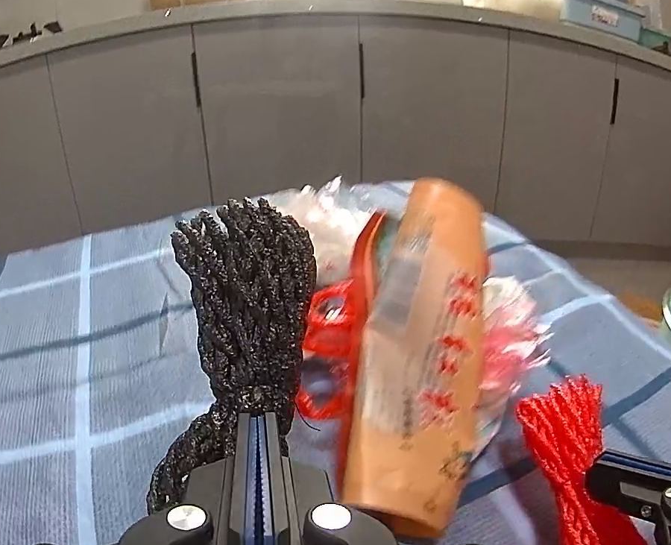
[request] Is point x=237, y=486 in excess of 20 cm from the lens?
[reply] no
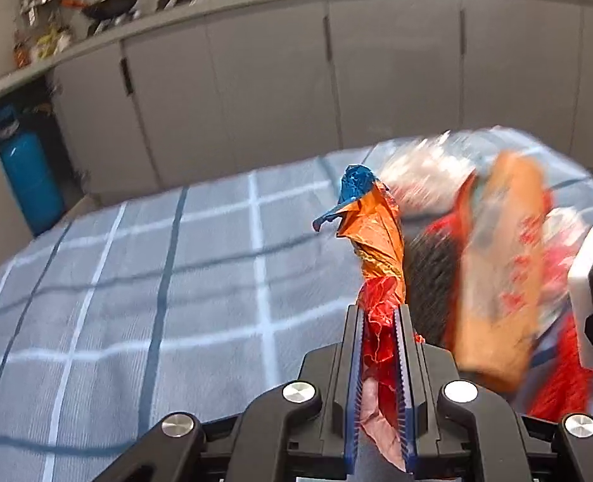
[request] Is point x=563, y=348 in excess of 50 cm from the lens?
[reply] no
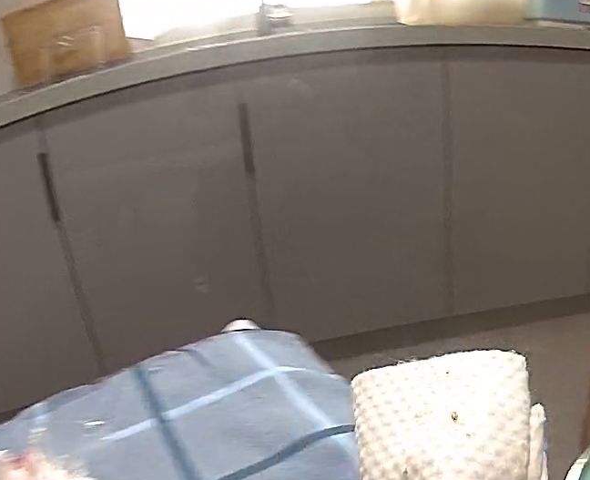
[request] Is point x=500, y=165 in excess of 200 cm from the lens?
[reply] no
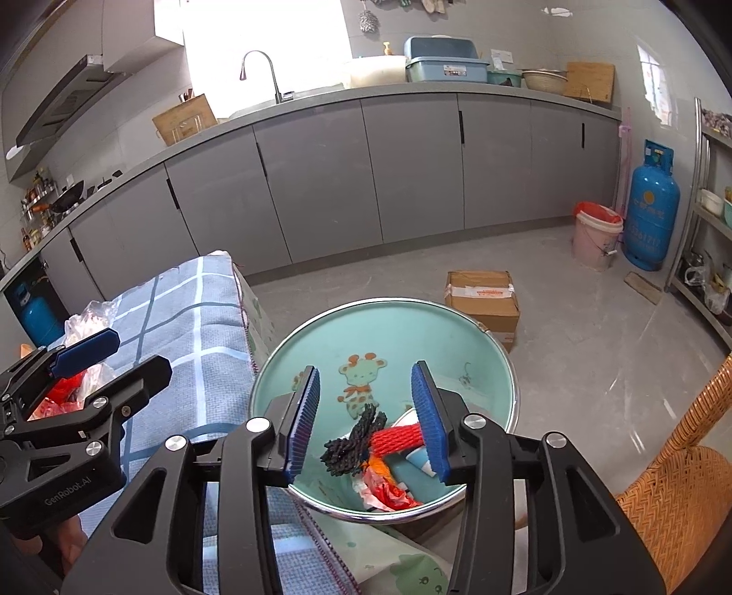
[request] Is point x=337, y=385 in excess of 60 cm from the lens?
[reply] no
